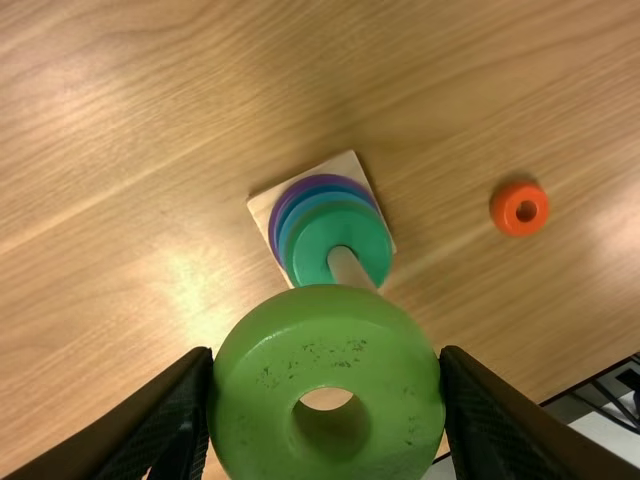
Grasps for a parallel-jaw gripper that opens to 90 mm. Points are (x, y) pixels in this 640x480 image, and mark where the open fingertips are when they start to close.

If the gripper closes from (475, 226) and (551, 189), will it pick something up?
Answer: Yes

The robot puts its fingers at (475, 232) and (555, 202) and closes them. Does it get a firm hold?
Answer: Yes

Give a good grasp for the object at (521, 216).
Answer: [[500, 245], [526, 169]]

